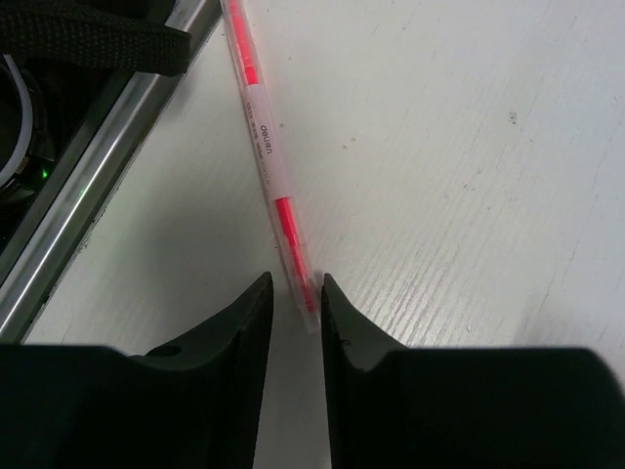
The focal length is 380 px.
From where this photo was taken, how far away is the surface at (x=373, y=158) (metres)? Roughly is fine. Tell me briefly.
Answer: Around 0.16 m.
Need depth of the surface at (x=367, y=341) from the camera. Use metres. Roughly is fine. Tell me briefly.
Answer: Roughly 0.08 m from the viewpoint.
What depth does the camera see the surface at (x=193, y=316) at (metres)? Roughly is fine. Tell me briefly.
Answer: Close to 0.15 m.
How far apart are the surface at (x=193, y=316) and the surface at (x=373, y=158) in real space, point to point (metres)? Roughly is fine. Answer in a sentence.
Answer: It comes to 0.10 m.
